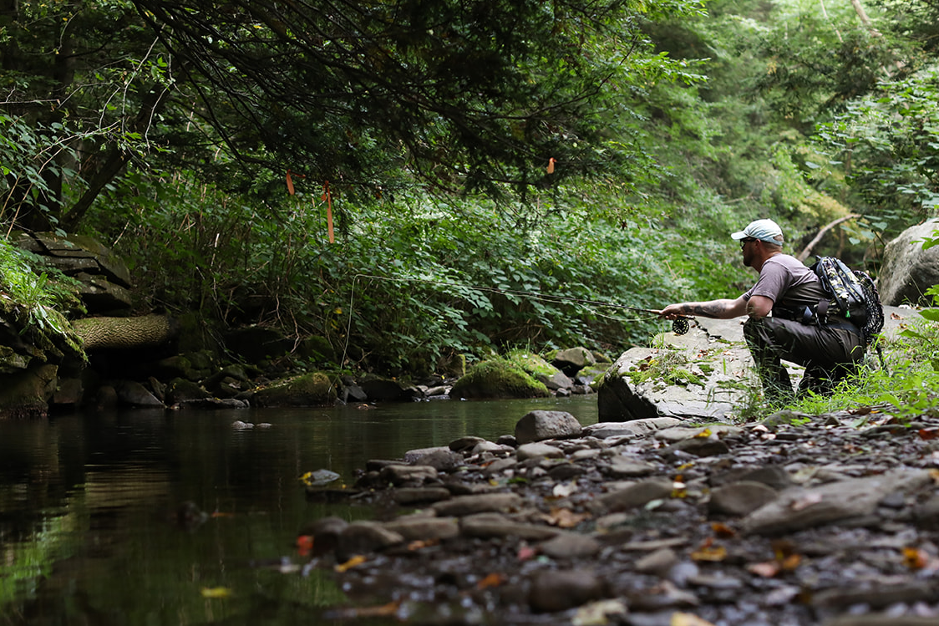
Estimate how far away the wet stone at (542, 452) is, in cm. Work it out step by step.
Opposite edges: (515, 455), (562, 451)
Physical size ≈ 21.7 cm
Size in the image = √((562 - 515)² + (455 - 451)²) = 47 px
Focal length ≈ 970 px
Distance from the camera = focal length × physical size / size in the image = 970 × 21.7 / 47 = 447.9 cm
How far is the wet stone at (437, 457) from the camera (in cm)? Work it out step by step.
Opposite edges: (404, 459), (463, 459)
Physical size ≈ 29.1 cm
Size in the image = 463 - 404 = 59 px
Distance from the camera = focal length × physical size / size in the image = 970 × 29.1 / 59 = 478.4 cm
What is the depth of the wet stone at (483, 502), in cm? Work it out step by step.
Opposite edges: (434, 508), (521, 500)
Physical size ≈ 30.3 cm
Size in the image = √((521 - 434)² + (508 - 500)²) = 87 px
Distance from the camera = focal length × physical size / size in the image = 970 × 30.3 / 87 = 337.8 cm
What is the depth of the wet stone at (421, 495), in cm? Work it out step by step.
Opposite edges: (392, 496), (450, 493)
Physical size ≈ 23.0 cm
Size in the image = √((450 - 392)² + (496 - 493)²) = 58 px
Distance from the camera = focal length × physical size / size in the image = 970 × 23.0 / 58 = 384.7 cm
